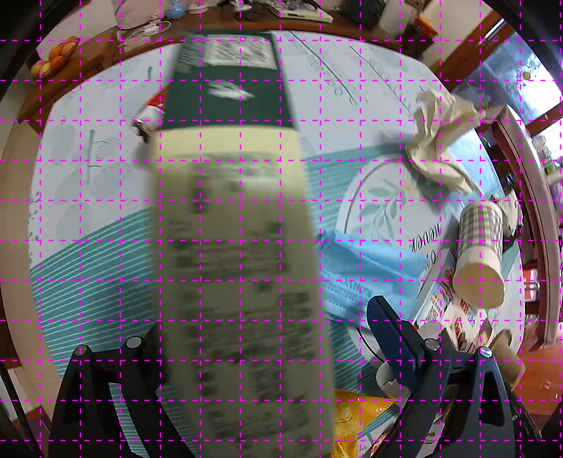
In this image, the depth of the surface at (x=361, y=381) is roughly 117 millimetres.
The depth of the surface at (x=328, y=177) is 141 millimetres.
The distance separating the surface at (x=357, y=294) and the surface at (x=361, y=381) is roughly 67 millimetres.
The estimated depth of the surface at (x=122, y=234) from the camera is 107 millimetres.
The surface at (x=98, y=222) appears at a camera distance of 104 millimetres.
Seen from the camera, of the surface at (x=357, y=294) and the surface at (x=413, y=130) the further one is the surface at (x=413, y=130).
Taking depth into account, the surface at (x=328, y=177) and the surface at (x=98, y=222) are 159 millimetres apart.
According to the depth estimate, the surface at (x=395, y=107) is 180 millimetres from the camera.
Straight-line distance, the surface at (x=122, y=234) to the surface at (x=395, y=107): 273 millimetres.
